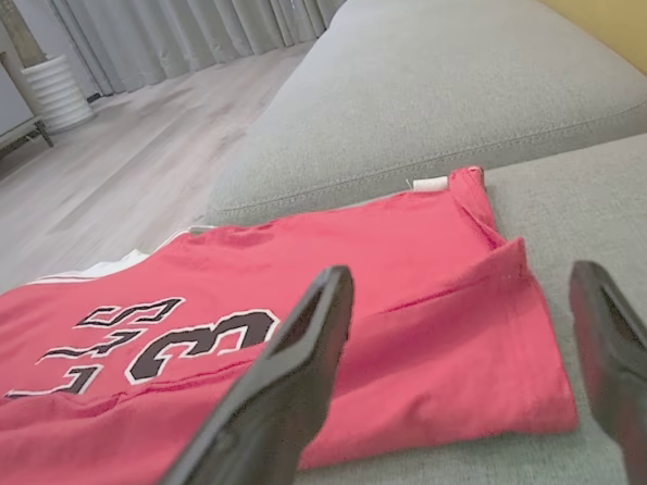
The range from the camera to the point at (x=85, y=7) is 146.7 in.
The direct distance between the point at (x=302, y=276) and the point at (x=85, y=7) works out to 156.7 in.
A straight line from the point at (x=439, y=136) to the point at (x=419, y=398) would be 16.2 in long.
The vector from the point at (x=108, y=10) to the point at (x=607, y=37) has a length of 142.8 in.
